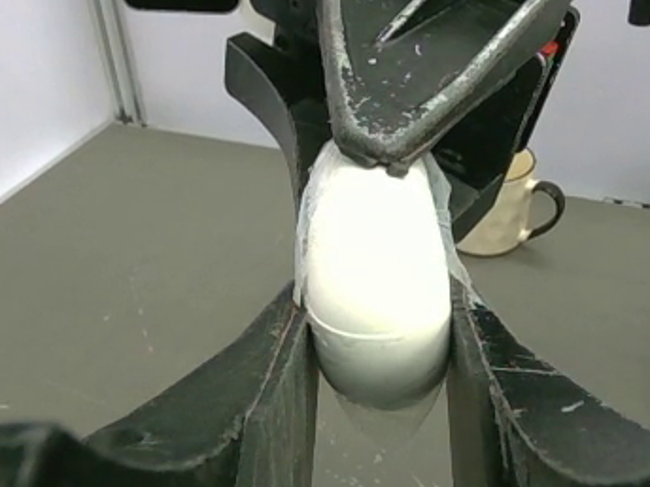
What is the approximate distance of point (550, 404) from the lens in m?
0.085

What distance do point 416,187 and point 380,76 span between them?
0.091 ft

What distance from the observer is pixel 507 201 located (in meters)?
0.654

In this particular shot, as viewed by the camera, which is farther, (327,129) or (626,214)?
(626,214)

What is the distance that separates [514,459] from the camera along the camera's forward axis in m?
0.065

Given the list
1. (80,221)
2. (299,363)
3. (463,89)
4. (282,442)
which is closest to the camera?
(282,442)

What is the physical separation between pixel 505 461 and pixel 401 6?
12.4 cm

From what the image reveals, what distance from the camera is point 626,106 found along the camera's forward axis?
76.2cm

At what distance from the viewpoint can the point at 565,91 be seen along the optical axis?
2.556 feet

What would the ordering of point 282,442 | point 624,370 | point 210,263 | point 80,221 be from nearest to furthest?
point 282,442, point 624,370, point 210,263, point 80,221

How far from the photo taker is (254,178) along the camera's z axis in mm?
840

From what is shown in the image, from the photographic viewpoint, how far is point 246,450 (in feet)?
0.236

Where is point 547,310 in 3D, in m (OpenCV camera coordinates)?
(0.192, 0.058, 0.628)

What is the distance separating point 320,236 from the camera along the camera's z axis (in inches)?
4.95

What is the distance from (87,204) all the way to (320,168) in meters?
0.724

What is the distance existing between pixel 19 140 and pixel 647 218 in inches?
27.71

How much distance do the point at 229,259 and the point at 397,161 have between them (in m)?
0.595

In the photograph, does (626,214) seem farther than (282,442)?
Yes

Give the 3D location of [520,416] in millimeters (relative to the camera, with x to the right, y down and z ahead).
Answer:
(22, 19, 82)

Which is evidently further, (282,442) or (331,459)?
(331,459)

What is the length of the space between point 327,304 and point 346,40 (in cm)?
6.2

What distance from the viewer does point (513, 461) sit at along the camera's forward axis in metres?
0.066

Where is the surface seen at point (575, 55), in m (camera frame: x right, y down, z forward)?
(0.265, -0.198, 0.753)
